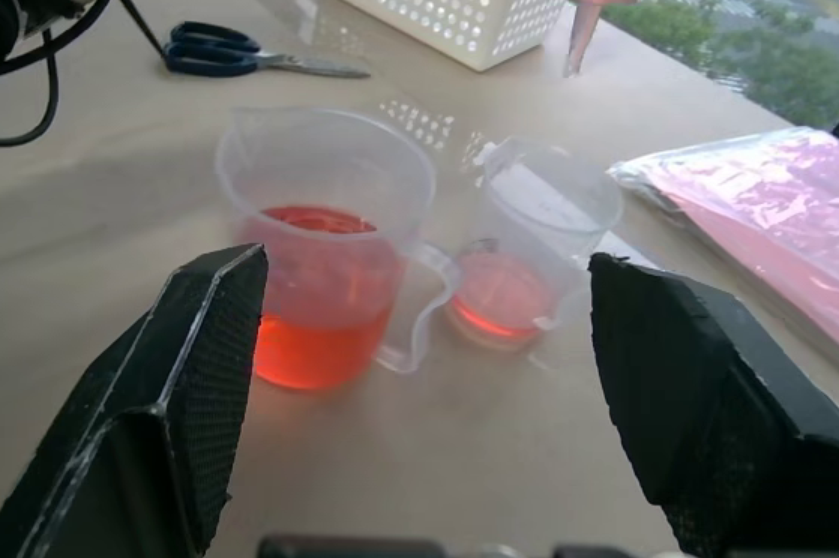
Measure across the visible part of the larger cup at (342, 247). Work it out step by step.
Real size ≈ 12.6 cm
Edges: (316, 110), (365, 368)
Size in the image = √((365 - 316)² + (368 - 110)²) = 263 px
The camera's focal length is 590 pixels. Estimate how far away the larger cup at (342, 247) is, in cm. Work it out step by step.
Depth = focal length × real size / size in the image = 590 × 12.6 / 263 = 28.3 cm
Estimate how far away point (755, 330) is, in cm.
7.0
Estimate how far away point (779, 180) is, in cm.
46.1
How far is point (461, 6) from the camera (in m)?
0.528
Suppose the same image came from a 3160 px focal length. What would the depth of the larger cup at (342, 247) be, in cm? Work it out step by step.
Depth = focal length × real size / size in the image = 3160 × 12.6 / 263 = 151.4 cm
